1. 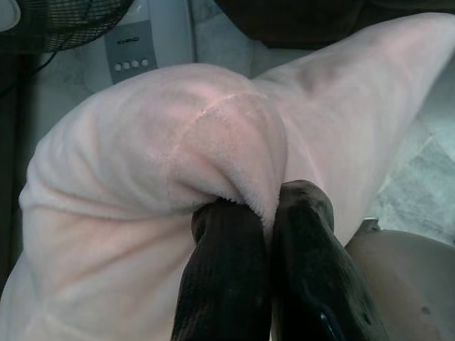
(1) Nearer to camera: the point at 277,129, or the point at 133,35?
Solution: the point at 277,129
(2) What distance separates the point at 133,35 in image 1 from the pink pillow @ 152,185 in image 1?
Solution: 613 millimetres
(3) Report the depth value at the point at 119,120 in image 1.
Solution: 89 millimetres
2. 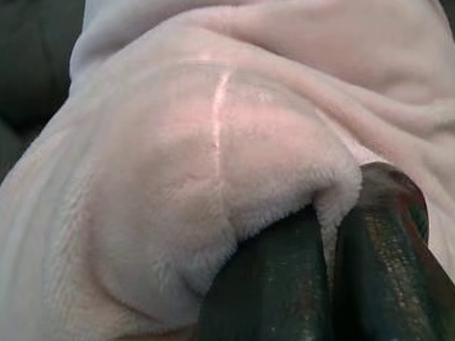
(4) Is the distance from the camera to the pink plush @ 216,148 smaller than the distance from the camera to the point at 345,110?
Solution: yes
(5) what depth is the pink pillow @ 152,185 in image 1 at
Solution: 81 millimetres
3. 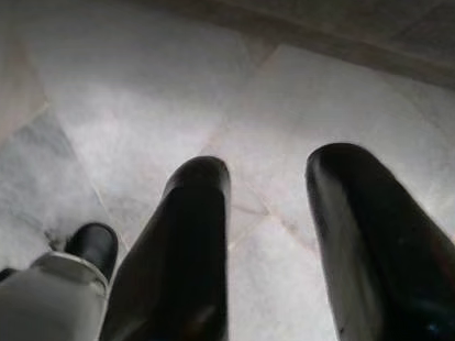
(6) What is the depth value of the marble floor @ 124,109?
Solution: 621 millimetres
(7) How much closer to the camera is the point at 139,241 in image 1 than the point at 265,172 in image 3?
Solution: 557 millimetres
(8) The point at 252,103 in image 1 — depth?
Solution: 76 millimetres
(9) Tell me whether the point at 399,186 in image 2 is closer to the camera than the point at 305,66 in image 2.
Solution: yes
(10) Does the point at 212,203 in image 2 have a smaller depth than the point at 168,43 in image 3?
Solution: yes
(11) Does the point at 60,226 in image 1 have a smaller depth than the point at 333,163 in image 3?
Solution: no
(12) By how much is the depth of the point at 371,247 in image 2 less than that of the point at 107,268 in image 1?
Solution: 48 millimetres
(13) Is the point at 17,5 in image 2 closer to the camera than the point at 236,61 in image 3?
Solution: yes
